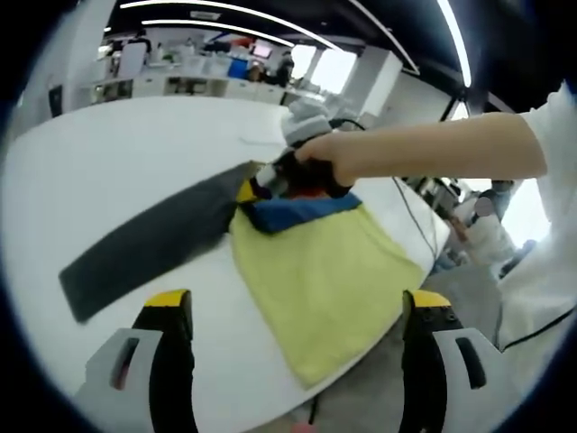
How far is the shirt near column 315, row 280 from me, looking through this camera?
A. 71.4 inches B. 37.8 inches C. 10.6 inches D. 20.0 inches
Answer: C
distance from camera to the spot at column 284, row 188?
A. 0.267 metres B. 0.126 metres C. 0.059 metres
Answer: A
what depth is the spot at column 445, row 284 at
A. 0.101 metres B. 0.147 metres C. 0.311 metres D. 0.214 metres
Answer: C
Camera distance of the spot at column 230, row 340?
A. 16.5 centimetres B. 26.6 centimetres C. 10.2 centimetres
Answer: A
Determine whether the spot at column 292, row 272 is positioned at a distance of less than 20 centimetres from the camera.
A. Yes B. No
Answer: B
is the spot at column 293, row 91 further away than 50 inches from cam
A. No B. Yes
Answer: B
